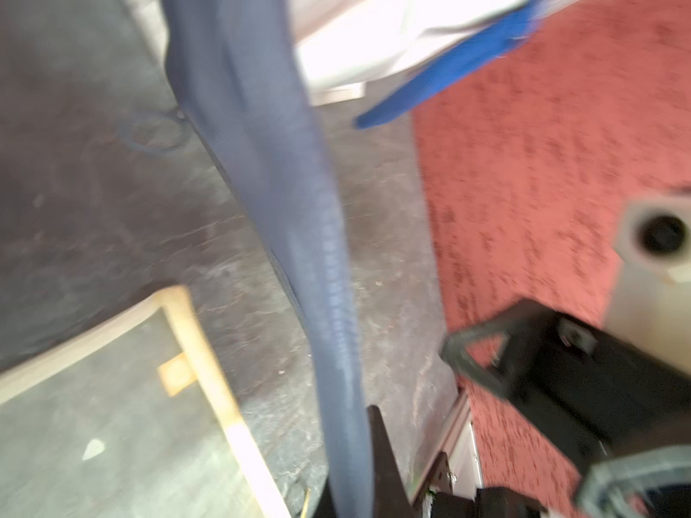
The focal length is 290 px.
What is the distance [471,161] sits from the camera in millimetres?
652

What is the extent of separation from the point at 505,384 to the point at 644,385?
0.065 m

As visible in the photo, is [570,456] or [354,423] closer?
[354,423]

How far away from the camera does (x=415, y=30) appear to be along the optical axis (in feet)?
0.632

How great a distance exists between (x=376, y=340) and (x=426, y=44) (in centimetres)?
31.1

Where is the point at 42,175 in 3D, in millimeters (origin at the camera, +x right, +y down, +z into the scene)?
(-153, -40, 157)

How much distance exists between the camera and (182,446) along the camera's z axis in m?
0.189

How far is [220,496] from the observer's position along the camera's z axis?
20.2cm

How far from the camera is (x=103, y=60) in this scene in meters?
0.186

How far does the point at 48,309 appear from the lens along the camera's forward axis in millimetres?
152

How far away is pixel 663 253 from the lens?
127mm

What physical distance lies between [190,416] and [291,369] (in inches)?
3.51

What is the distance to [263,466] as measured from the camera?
22.8cm

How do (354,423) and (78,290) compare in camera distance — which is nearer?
(354,423)

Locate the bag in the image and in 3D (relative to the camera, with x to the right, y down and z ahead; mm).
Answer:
[355, 44], at (7, -132, 190)

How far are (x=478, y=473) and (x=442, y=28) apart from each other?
806mm

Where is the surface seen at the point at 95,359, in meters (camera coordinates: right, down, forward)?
(-0.131, 0.049, 0.162)

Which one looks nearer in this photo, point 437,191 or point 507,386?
point 507,386
